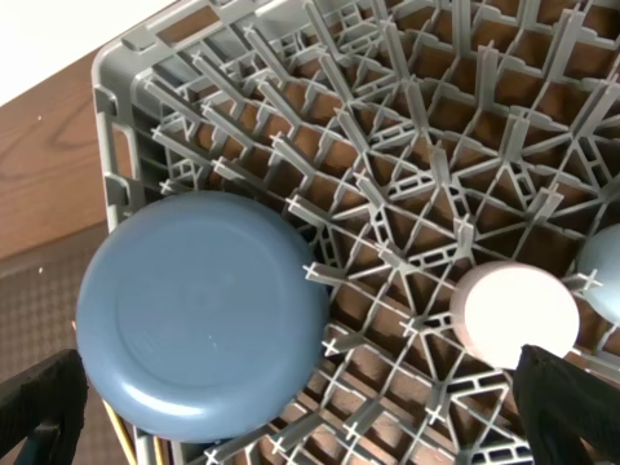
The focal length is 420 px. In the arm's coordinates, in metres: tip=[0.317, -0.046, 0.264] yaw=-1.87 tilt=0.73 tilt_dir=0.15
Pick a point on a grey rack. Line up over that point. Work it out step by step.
Grey rack: at (455, 131)
Going straight down, the gripper lands at: (422, 340)
Offset right in the picture ≈ 0.036 m
Offset up in the picture ≈ 0.175 m
Picture right, in the arm's axes = (cos(yaw), sin(yaw)) = (cos(-1.87), sin(-1.87)) = (-0.295, -0.956)
Picture up, in the arm's axes = (-sin(yaw), cos(yaw)) = (0.956, -0.295)
Move = offset right × picture right + offset up × picture up = 0.036 × (-0.295, -0.956) + 0.175 × (0.956, -0.295) = (0.157, -0.086) m
New position = tip + move = (0.317, -0.046) + (0.157, -0.086) = (0.474, -0.132) m
Length of the move = √(0.157² + (-0.086)²) = 0.179 m
Lined up before moving (within 0.02 m)? 0.179 ≥ 0.02, so no
